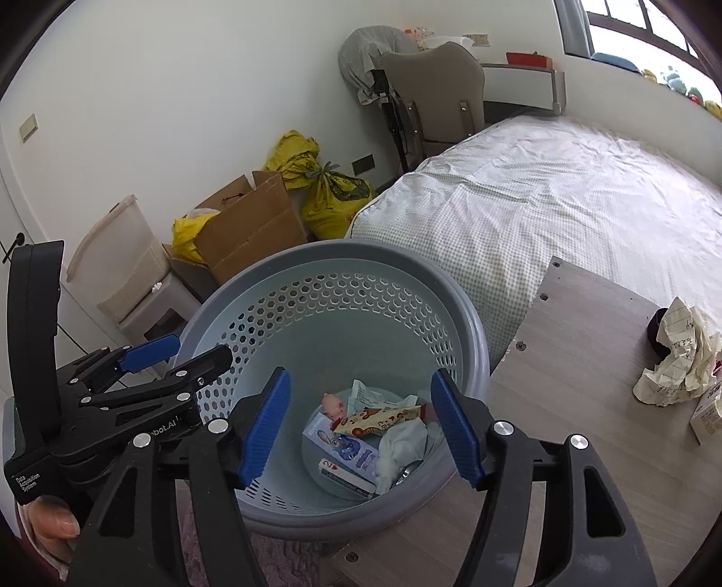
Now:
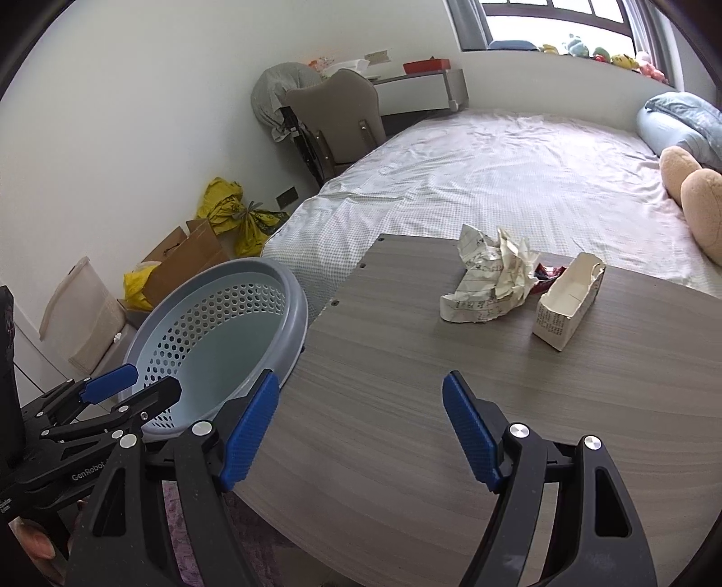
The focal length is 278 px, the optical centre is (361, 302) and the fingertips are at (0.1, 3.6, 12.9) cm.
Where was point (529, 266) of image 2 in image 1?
[713, 363]
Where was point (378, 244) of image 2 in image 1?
[553, 269]
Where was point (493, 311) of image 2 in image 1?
[674, 398]
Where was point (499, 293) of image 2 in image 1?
[688, 384]
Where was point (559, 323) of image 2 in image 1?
[717, 425]
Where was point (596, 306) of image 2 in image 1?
out of view
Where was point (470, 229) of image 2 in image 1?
[682, 305]
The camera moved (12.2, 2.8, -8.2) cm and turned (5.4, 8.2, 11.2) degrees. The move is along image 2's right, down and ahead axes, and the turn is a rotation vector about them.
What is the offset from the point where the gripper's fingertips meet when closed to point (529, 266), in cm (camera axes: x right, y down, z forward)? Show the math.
In image 1: (713, 363)
Lens distortion: too large to triangulate
Depth by eye ≈ 17.4 cm
Right of the camera ≈ 12.2 cm
Down from the camera ≈ -2.6 cm
Offset = (right, down, depth) - fingertips = (12.2, -2.6, 17.4) - (0.1, 3.6, 12.9) = (12.1, -6.2, 4.5) cm
If I closed now, would that point be between the fingertips? no
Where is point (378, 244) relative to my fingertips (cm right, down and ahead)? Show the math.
In image 1: (553, 269)
Lens distortion: too large to triangulate
Depth by eye ≈ 32.4 cm
Right of the camera = (x - centre x) × depth / focal length = (378 - 361) × 32.4 / 278 = 2.0 cm
Down from the camera = (y - centre y) × depth / focal length = (244 - 302) × 32.4 / 278 = -6.8 cm
Offset = (right, down, depth) - fingertips = (2.0, -6.8, 32.4) - (0.1, 3.6, 12.9) = (1.9, -10.4, 19.5) cm
If I closed now, would that point be between the fingertips? no
